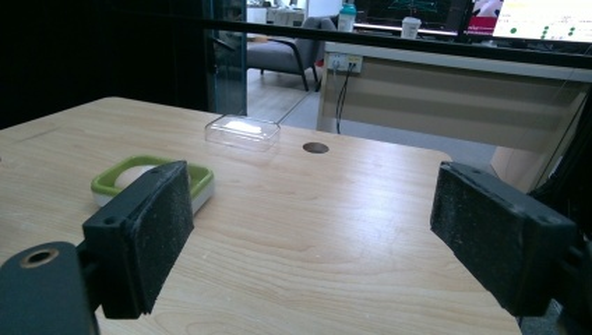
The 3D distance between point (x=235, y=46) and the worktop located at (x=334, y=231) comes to 153.5cm.
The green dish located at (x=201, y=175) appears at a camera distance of 40.1cm.
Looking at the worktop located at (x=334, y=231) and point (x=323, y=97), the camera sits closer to the worktop located at (x=334, y=231).
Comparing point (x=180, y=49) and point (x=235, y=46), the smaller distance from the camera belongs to point (x=180, y=49).
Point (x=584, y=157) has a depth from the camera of 98.9cm.
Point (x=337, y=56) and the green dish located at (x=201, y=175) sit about 105.4cm from each other.
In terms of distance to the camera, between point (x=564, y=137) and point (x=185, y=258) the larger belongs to point (x=564, y=137).
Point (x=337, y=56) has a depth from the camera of 128.6cm.
